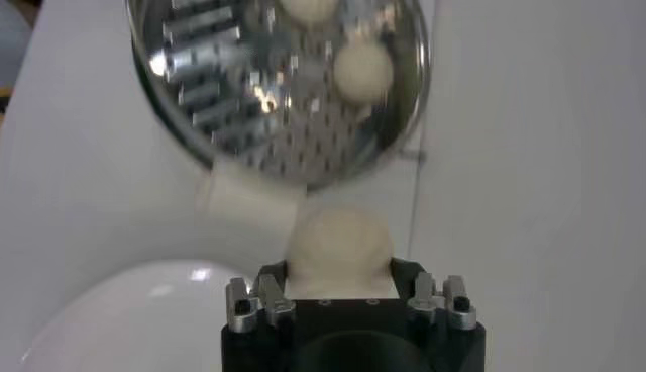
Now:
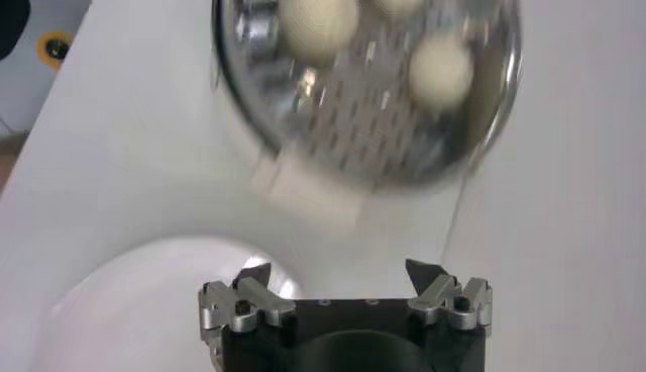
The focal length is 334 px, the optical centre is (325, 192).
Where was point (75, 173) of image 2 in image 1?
[29, 221]
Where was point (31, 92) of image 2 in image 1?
out of view
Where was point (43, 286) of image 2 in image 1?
[9, 337]
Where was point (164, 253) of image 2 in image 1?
[129, 283]
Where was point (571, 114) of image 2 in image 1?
[496, 93]
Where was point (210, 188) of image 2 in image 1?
[167, 215]
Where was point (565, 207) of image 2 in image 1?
[504, 178]
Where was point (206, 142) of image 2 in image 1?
[157, 171]
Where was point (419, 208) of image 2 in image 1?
[377, 202]
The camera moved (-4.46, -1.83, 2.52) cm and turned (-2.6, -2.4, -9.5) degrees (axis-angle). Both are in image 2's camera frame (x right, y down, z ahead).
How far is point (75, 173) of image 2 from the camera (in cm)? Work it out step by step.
Match in image 1: (29, 221)
Lens distortion: small
With the camera's turn undone = (29, 221) rotated by (2.6, 2.4, 9.5) degrees = (53, 159)
Parallax in x = 53 - 75 = -22 px
Pixels from centre = 53 - 325 = -272 px
Depth = (focal length * move right - pixels from centre * move ahead) / parallax = (334 * (-4.46) - (-272) * 2.52) / (-22) = (-1489.64 - (-685.44)) / (-22) = -804.2 / (-22) = 36.6 cm
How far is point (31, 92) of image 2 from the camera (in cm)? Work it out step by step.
Match in image 1: out of view, so can't triangulate
Depth ≈ 78.4 cm
